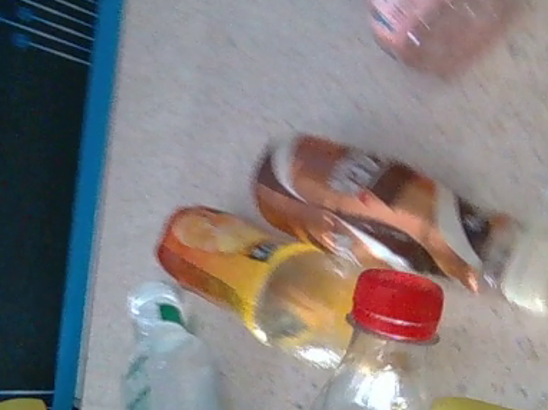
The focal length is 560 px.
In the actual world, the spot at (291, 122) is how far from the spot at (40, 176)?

404 mm.

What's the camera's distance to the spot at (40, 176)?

677 mm.

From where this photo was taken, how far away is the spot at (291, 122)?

410 mm.

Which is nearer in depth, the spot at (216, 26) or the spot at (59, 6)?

The spot at (216, 26).

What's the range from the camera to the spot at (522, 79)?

287 mm.

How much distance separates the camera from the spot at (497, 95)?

295 mm.

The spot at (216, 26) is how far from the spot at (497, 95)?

291 mm.

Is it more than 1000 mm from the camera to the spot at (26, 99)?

No.

